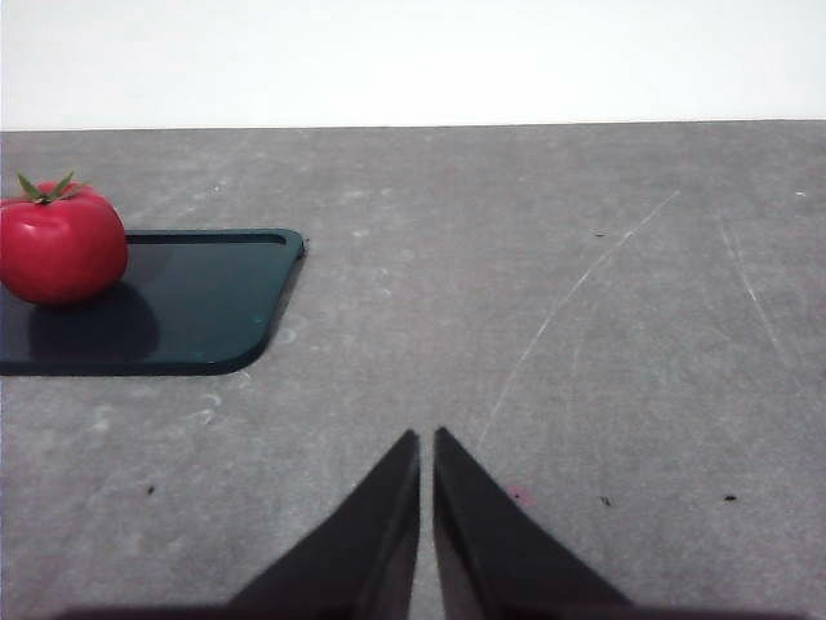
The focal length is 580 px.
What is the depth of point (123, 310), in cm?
36.4
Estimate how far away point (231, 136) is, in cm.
65.4
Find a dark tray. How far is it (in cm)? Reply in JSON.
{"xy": [194, 306], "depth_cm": 36.6}
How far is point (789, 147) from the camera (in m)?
0.59
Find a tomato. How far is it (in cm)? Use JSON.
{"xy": [65, 252], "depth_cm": 33.6}
